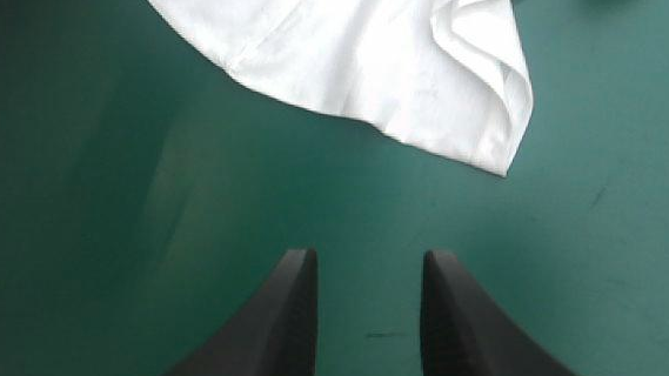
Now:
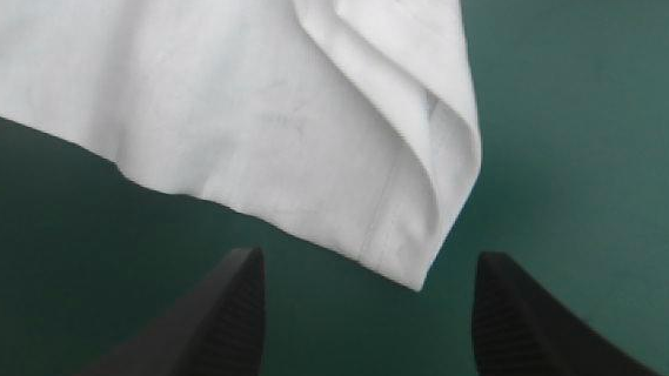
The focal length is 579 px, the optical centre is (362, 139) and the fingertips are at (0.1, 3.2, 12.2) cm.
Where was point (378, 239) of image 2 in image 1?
[480, 147]
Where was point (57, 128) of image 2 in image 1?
[306, 104]
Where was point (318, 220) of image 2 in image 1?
[446, 142]
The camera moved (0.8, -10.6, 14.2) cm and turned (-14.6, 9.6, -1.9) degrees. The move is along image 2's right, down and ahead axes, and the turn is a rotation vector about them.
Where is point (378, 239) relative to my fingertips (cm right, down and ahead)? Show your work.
In image 1: (480, 147)
Lens distortion: small
Without the rotation = (480, 147) rotated by (14.6, -9.6, 1.9) degrees = (385, 0)
Shift in y = 0 - 239 = -239 px
Pixels from centre = 0 - 139 = -139 px
Depth = (focal length * move down - pixels from centre * move ahead) / shift = (579 * (-10.6) - (-139) * 14.2) / (-239) = (-6137.4 - (-1973.8)) / (-239) = -4163.6 / (-239) = 17.4 cm
Right of the camera = (x - centre x) * depth / focal length = (378 - 362) * 17.4 / 579 = 0.5 cm
Down from the camera = (y - centre y) * depth / focal length = (239 - 139) * 17.4 / 579 = 3.0 cm
From the fingertips = (right, down, depth) - fingertips = (0.5, 3.0, 17.4) - (0.1, 3.2, 12.2) = (0.4, -0.2, 5.2) cm
If I closed now, would that point be between the fingertips? no
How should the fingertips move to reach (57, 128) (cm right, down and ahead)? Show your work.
In image 1: (306, 104)
Lens distortion: small
Without the rotation = (306, 104) rotated by (14.6, -9.6, 1.9) degrees = (203, -58)
Shift in y = -58 - 128 = -186 px
Pixels from centre = -58 - 139 = -197 px
Depth = (focal length * move down - pixels from centre * move ahead) / shift = (579 * (-10.6) - (-197) * 14.2) / (-186) = (-6137.4 - (-2797.4)) / (-186) = -3340 / (-186) = 18.0 cm
Right of the camera = (x - centre x) * depth / focal length = (57 - 362) * 18.0 / 579 = -9.5 cm
Down from the camera = (y - centre y) * depth / focal length = (128 - 139) * 18.0 / 579 = -0.3 cm
From the fingertips = (right, down, depth) - fingertips = (-9.5, -0.3, 18.0) - (0.1, 3.2, 12.2) = (-9.6, -3.5, 5.8) cm
If I closed now, would that point be between the fingertips? no
